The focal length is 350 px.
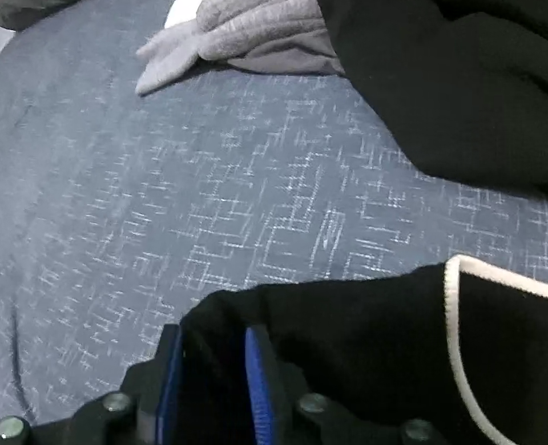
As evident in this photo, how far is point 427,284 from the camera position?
0.406 feet

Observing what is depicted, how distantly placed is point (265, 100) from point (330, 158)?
0.229ft

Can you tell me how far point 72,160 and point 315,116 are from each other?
0.680 feet

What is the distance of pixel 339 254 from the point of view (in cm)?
16.5

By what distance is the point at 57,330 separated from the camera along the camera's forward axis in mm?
185

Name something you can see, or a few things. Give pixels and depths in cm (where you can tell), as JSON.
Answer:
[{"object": "black garment", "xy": [528, 369]}, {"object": "white-trimmed neckline", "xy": [466, 394], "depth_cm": 11.1}]

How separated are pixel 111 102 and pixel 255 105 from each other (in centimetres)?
15.5

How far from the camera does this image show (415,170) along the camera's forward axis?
0.174 metres

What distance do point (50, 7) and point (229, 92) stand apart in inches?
23.84

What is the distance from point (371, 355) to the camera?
4.74 inches

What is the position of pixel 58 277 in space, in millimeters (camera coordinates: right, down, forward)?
(-147, 37, 205)

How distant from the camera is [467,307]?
0.398 ft

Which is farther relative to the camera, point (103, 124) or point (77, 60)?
point (77, 60)

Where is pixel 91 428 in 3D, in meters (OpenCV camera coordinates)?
(-0.038, 0.045, 0.058)

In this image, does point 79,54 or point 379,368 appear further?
point 79,54

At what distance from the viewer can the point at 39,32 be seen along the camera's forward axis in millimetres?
504

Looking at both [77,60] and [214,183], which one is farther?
[77,60]

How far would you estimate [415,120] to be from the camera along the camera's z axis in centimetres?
17.4
